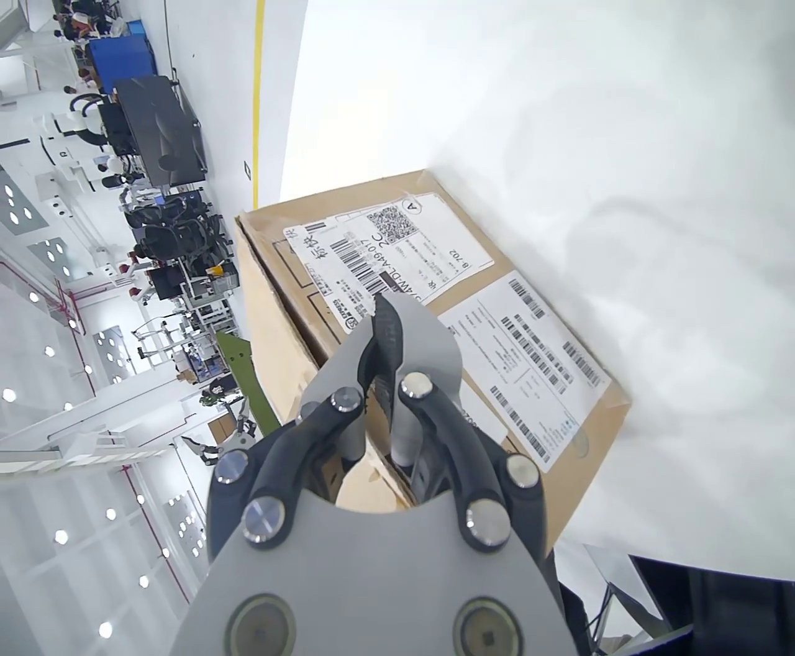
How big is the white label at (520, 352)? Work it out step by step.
Real span ≈ 10.0 cm
Edges: (475, 293), (578, 428)
Apparent span = √((578 − 475)² + (428 − 293)²) = 170 px
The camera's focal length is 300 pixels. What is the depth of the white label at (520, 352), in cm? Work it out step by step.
Distance = focal length × real span / apparent span = 300 × 10.0 / 170 = 17.6 cm
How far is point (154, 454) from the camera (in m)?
5.946
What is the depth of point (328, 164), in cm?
36.0
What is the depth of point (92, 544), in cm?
425.0
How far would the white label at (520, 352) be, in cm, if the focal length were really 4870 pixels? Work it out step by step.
Distance = focal length × real span / apparent span = 4870 × 10.0 / 170 = 286.5 cm
